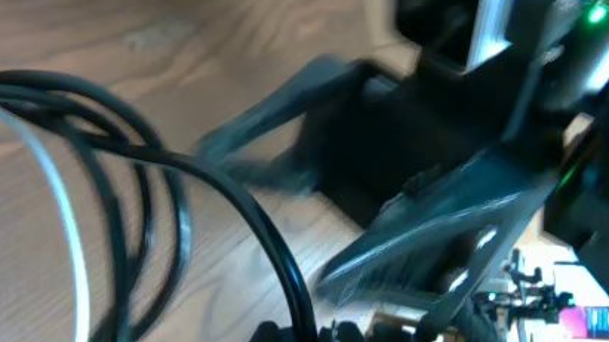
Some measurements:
* **sensor-to-point at (594,225) distance:** 230 mm.
* **depth at the point at (20,15):** 296 mm.
* **camera-to-point at (587,28) distance:** 209 mm.
* **farther from lens, the point at (83,175) or the point at (332,77):** The point at (83,175).
* **point-to-point distance the point at (332,77)–the point at (594,225):** 146 mm.
* **the point at (18,295) depth from viewpoint:** 285 mm.
* **the point at (400,108) z-depth:** 203 mm.
* **Euclidean the point at (18,295)–the point at (400,108):** 247 mm.
